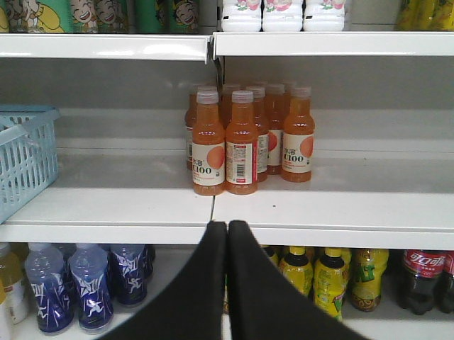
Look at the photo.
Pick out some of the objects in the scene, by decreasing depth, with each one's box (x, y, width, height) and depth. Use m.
- cola bottle: [436, 251, 18, 62], 0.768 m
- orange juice bottle: [184, 83, 33, 87], 0.754 m
- yellow bottle: [352, 249, 37, 63], 0.747 m
- cola bottle: [398, 250, 47, 65], 0.740 m
- green cartoon can: [135, 0, 31, 33], 0.736 m
- orange juice bottle: [265, 84, 19, 91], 0.732 m
- green cartoon can: [167, 0, 32, 34], 0.719 m
- yellow bottle: [0, 242, 28, 82], 0.715 m
- orange juice bottle: [281, 87, 34, 95], 0.705 m
- orange juice bottle: [246, 86, 23, 96], 0.686 m
- yellow bottle: [279, 246, 34, 51], 0.681 m
- yellow bottle: [314, 248, 32, 73], 0.678 m
- orange juice bottle: [220, 84, 20, 44], 0.673 m
- green cartoon can: [94, 0, 34, 33], 0.667 m
- orange juice bottle: [226, 91, 32, 104], 0.646 m
- orange juice bottle: [192, 91, 33, 105], 0.644 m
- blue plastic basket: [0, 106, 60, 117], 0.631 m
- green cartoon can: [71, 0, 27, 33], 0.567 m
- green cartoon can: [22, 0, 51, 33], 0.506 m

